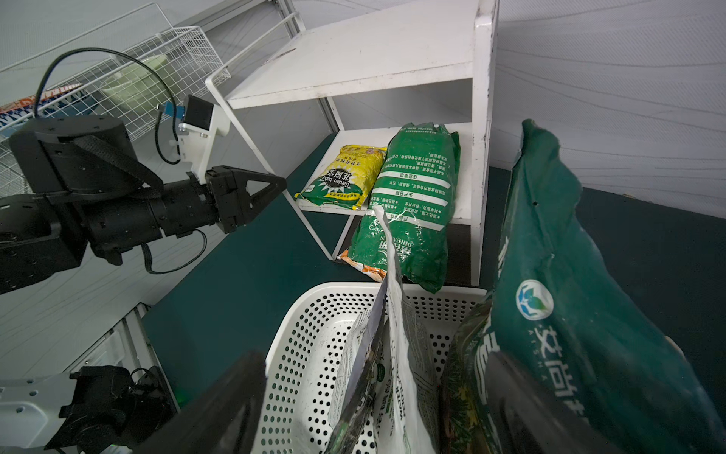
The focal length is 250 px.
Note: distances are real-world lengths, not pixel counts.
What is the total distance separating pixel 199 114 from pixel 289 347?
0.327 meters

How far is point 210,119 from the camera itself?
303 mm

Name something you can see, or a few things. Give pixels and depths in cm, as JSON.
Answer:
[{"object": "perforated basket", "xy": [314, 314], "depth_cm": 44.4}]

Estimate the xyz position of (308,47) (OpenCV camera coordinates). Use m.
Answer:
(-0.085, -0.233, 0.361)

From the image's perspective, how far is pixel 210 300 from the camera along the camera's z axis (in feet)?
1.947

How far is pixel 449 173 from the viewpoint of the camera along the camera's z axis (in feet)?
1.086

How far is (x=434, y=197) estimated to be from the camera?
31.9 centimetres

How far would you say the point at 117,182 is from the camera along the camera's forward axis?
0.242 metres

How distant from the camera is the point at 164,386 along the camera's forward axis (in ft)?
1.572

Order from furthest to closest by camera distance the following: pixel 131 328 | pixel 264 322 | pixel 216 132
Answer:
pixel 131 328 → pixel 264 322 → pixel 216 132

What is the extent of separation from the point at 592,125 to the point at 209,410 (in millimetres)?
616

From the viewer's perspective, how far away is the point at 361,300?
1.439 feet

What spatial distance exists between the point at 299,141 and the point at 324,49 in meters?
0.534

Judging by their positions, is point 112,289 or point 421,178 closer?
point 421,178

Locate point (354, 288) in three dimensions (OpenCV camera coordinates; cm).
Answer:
(-2.2, 9.9, 41.7)

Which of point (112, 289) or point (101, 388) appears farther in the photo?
point (112, 289)

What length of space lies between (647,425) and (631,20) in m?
0.478

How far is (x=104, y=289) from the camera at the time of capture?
604 millimetres
